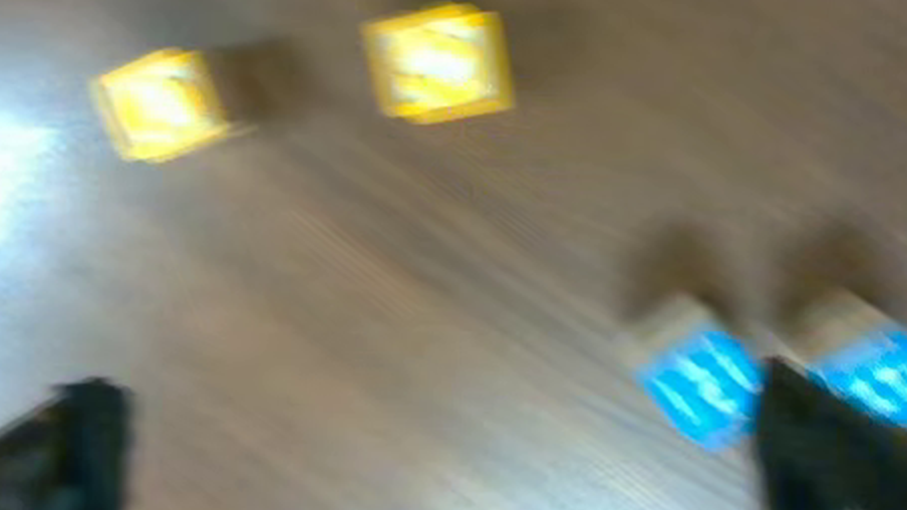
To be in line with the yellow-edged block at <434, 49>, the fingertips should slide 0.5 centimetres right.
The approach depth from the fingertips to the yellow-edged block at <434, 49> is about 12.8 centimetres.
